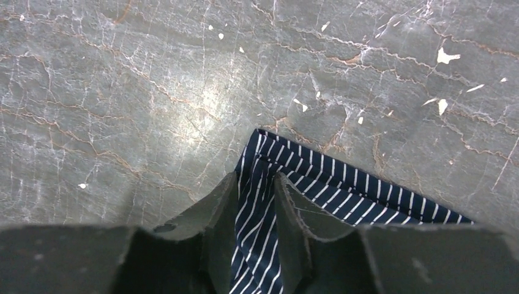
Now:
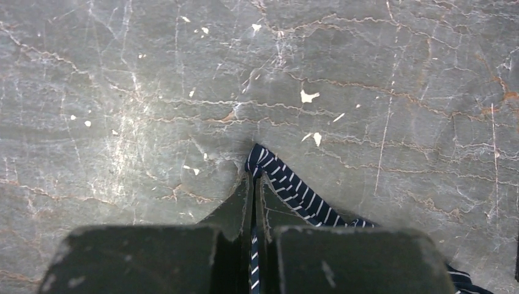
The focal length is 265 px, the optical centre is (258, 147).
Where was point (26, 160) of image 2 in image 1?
[161, 58]
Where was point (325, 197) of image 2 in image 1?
[431, 175]
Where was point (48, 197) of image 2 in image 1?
[167, 97]
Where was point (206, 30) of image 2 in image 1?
out of view
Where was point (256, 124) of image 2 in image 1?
[380, 74]
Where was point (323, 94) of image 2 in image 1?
[465, 57]
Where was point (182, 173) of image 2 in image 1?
[290, 106]
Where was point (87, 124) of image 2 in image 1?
[220, 36]
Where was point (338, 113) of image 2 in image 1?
[476, 82]
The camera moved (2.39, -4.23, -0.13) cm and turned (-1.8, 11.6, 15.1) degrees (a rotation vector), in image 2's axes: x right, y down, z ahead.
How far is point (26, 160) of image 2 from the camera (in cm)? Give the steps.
Match in image 1: (161, 58)
Lens distortion: small
Without the rotation = (161, 58) rotated by (1.8, -11.6, -15.1) degrees = (69, 78)
Parallax in y = 78 - 160 = -82 px
Pixels from centre = 78 - 147 = -69 px
Depth = (focal length · move down - pixels from centre · move ahead) / parallax = (265 · (-4.23) - (-69) · (-0.13)) / (-82) = (-1120.95 - 8.97) / (-82) = -1129.92 / (-82) = 13.8 cm
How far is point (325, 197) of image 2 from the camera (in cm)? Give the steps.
Match in image 1: (431, 175)
Lens distortion: small
Without the rotation = (431, 175) rotated by (1.8, -11.6, -15.1) degrees = (363, 130)
Parallax in y = 130 - 197 = -67 px
Pixels from centre = 130 - 147 = -17 px
Depth = (focal length · move down - pixels from centre · move ahead) / parallax = (265 · (-4.23) - (-17) · (-0.13)) / (-67) = (-1120.95 - 2.21) / (-67) = -1123.16 / (-67) = 16.8 cm
